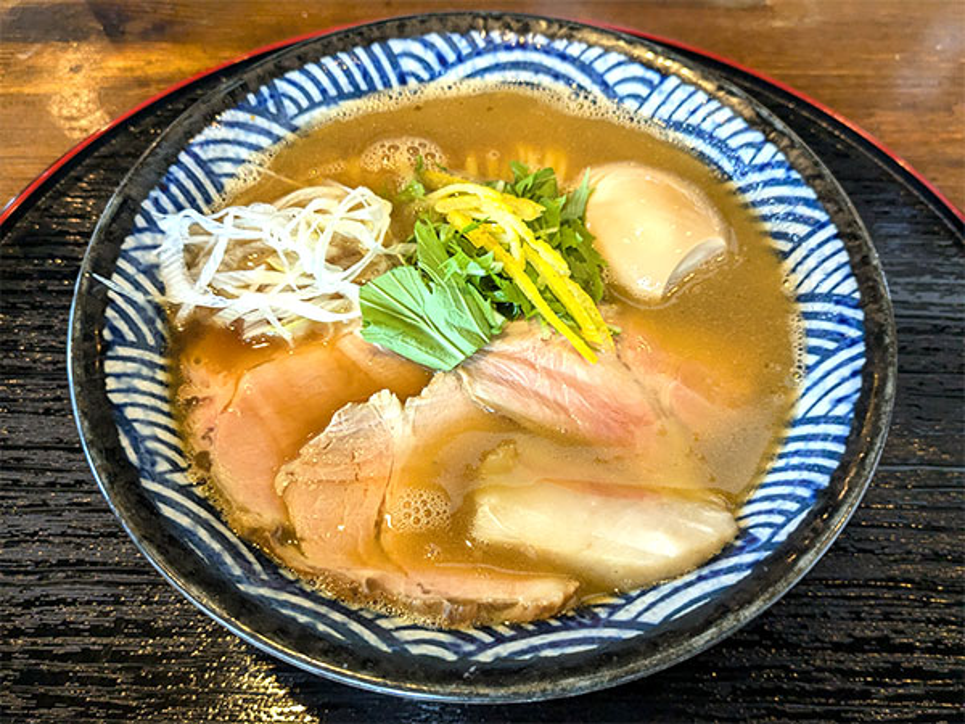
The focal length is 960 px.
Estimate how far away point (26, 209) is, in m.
0.28
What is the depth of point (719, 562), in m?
0.23
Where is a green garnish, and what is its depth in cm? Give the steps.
Pixel: (489, 269)
Endpoints: (364, 311), (592, 237)
Size in the image = √((592 - 364)² + (311 - 237)²) = 240 px
Actual size ≈ 6.4 cm
Distance from the camera = focal length × actual size / size in the image = 960 × 6.4 / 240 = 25.6 cm
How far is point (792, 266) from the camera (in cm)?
27.2
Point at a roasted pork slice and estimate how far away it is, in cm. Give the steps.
Pixel: (380, 520)
Endpoints: (322, 433), (502, 620)
Size in the image = √((502 - 322)² + (620 - 433)²) = 260 px
Actual size ≈ 6.5 cm
Distance from the camera = focal length × actual size / size in the image = 960 × 6.5 / 260 = 24.0 cm
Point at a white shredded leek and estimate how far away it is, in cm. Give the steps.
Pixel: (274, 259)
Endpoints: (161, 279), (402, 246)
Size in the image = √((402 - 161)² + (279 - 246)²) = 243 px
Actual size ≈ 6.8 cm
Distance from the camera = focal length × actual size / size in the image = 960 × 6.8 / 243 = 26.9 cm
